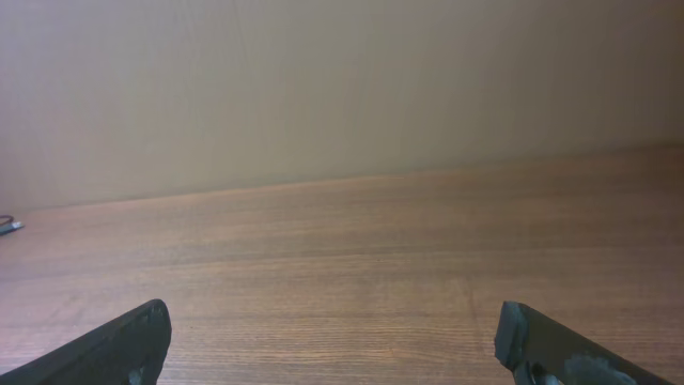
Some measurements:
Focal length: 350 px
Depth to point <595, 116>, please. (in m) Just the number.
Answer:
0.550
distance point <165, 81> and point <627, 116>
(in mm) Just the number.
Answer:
766
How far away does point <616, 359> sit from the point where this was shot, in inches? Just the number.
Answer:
2.5
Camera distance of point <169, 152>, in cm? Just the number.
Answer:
65.9
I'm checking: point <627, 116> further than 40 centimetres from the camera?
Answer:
yes
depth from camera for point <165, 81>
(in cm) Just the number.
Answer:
59.8
